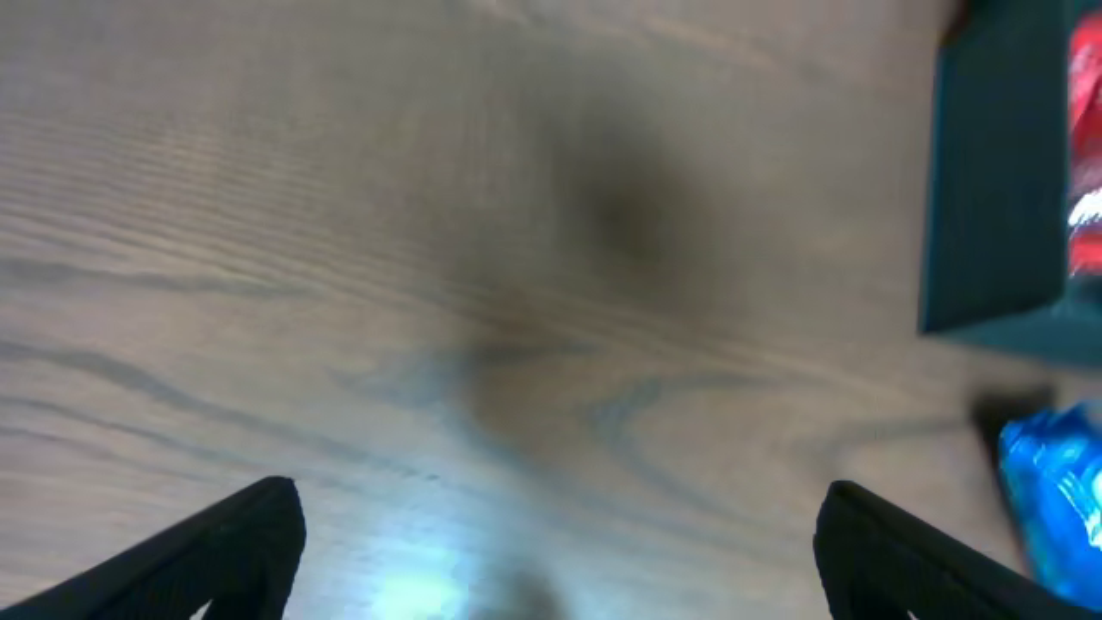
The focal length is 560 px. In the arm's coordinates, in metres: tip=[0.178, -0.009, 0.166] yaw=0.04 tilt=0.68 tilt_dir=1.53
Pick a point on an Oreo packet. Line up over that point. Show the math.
Oreo packet: at (1054, 491)
Spot straight below the gripper: (526, 461)
Offset right in the picture ≈ 0.238 m
Offset up in the picture ≈ -0.010 m
Picture right, in the arm's axes = (cos(yaw), sin(yaw)) = (cos(0.04), sin(0.04)) = (0.999, 0.040)
Picture up, in the arm's axes = (-sin(yaw), cos(yaw)) = (-0.040, 0.999)
Move = offset right · picture right + offset up · picture up = 0.238 · (0.999, 0.040) + (-0.010) · (-0.040, 0.999) = (0.238, 0.000) m
Target = tip + move = (0.178, -0.009) + (0.238, 0.000) = (0.416, -0.009) m
Length of the move = √(0.238² + 0.000²) = 0.238 m
Lined up to begin with (within 0.02 m)? 0.238 ≥ 0.02, so no
